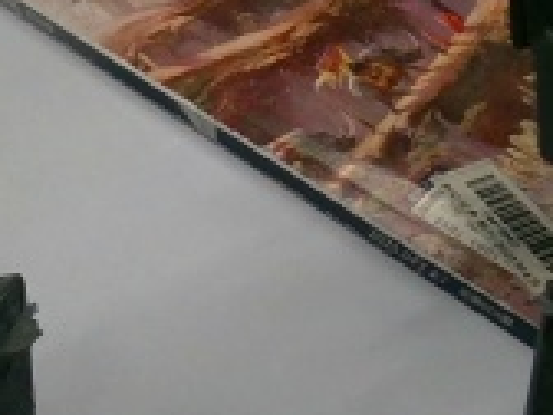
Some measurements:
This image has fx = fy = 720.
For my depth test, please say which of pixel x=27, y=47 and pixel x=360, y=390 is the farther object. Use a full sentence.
Between pixel x=360, y=390 and pixel x=27, y=47, the one that lies farther from the camera is pixel x=27, y=47.
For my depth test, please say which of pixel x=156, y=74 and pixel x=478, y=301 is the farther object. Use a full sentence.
Between pixel x=478, y=301 and pixel x=156, y=74, the one that lies farther from the camera is pixel x=156, y=74.
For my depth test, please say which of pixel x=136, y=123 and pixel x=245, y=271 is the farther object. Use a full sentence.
Between pixel x=245, y=271 and pixel x=136, y=123, the one that lies farther from the camera is pixel x=136, y=123.
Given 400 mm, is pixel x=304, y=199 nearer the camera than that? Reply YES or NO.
YES
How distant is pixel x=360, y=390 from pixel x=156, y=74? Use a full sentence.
The actual distance between pixel x=156, y=74 and pixel x=360, y=390 is close to 108 mm.
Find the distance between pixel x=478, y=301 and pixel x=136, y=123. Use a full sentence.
The segment joining pixel x=478, y=301 and pixel x=136, y=123 has a length of 99 mm.
